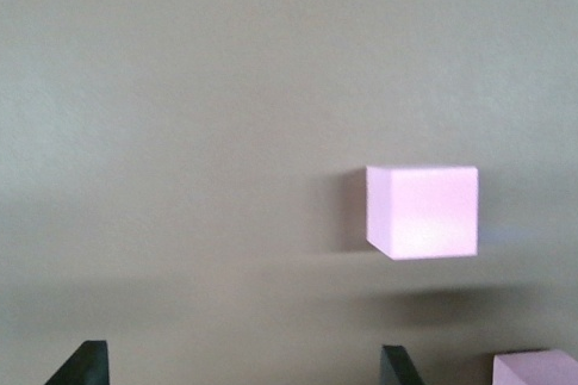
Operator: If you use the matte pink foam cube at (422, 209) as a reference, is the end pink block at (547, 378) on the left or the right in the photo?
Robot: right
Operator: To get the matte pink foam cube at (422, 209) to the end pink block at (547, 378), which way does it have to go in the frame: down or up?
Robot: down
